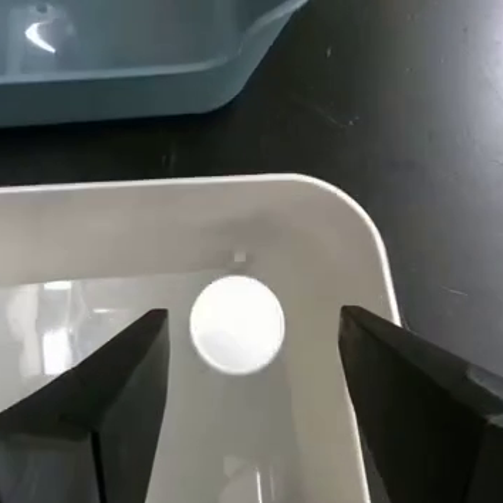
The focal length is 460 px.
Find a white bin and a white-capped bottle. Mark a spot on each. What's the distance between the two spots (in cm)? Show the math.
White bin: at (328, 213), depth ≈ 12.7 cm
White-capped bottle: at (238, 326), depth ≈ 12.6 cm
Gap in the image plane ≈ 4.0 cm
Depth gap = 12.7 - 12.6 = 0.1 cm
Total distance = sqrt(gap in the image plane^2 + depth gap^2) = sqrt(4.0^2 + 0.1^2) = 4.0 cm
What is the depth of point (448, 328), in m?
0.204
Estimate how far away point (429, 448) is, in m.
0.070
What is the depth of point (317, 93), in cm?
22.4
